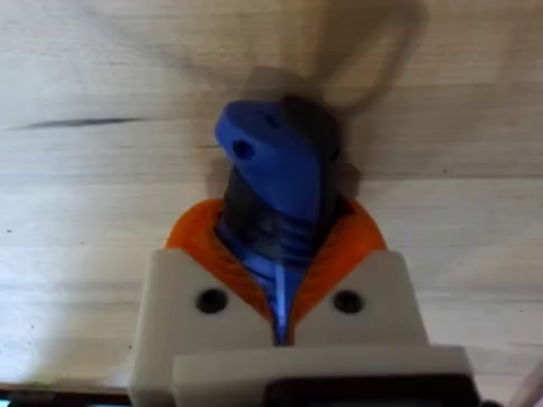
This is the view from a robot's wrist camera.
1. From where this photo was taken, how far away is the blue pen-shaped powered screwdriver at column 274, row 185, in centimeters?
16.4 cm
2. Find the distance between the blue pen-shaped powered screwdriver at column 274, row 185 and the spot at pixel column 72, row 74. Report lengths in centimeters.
9.8 cm
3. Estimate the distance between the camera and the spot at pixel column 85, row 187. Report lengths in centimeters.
21.2 cm
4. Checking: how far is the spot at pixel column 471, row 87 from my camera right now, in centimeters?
16.5 cm
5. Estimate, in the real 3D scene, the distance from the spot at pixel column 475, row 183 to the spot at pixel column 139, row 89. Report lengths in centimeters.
15.8 cm
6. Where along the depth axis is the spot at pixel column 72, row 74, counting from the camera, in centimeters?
17.4 cm
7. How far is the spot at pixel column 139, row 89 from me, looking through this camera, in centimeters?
17.6 cm
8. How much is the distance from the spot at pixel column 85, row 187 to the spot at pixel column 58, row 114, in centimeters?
4.0 cm
